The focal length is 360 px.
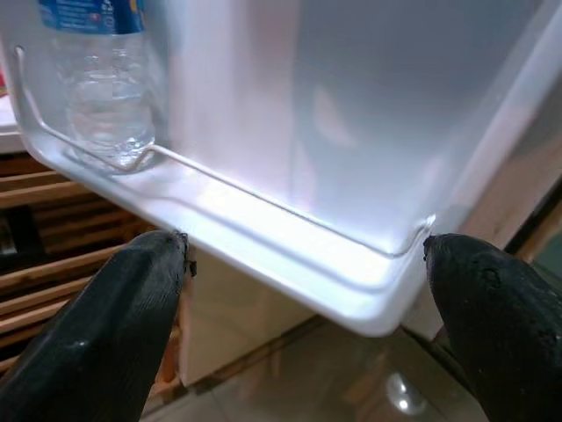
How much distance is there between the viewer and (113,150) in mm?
269

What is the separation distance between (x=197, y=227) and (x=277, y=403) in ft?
2.613

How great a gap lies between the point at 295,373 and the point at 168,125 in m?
0.803

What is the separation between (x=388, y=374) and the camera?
918 mm

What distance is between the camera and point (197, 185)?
26.4cm

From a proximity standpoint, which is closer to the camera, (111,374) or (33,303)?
(111,374)

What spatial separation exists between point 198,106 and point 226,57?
4.5 cm

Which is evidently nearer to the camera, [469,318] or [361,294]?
[469,318]

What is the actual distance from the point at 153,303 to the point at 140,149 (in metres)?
0.226

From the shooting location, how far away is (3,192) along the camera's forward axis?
0.378m

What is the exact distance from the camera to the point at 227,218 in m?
0.236

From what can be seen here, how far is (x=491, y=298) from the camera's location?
0.234 ft

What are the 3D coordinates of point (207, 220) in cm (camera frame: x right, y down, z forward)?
(-4.8, 0.9, 23.5)

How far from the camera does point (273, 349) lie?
3.061 feet

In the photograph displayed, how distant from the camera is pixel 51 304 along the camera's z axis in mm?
526

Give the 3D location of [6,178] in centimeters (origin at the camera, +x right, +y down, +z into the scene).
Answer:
(-29.1, -3.0, 37.5)

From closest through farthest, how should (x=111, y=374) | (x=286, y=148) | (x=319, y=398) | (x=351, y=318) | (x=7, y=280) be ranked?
(x=111, y=374) < (x=351, y=318) < (x=286, y=148) < (x=7, y=280) < (x=319, y=398)

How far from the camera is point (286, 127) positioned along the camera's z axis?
0.233m

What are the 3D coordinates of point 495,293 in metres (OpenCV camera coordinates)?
(0.043, 0.017, 0.070)

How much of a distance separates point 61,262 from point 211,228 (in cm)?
41.7

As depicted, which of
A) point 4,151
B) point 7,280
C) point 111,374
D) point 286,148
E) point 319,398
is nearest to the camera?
point 111,374

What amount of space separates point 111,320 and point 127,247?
0.88 inches

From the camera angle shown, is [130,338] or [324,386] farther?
[324,386]
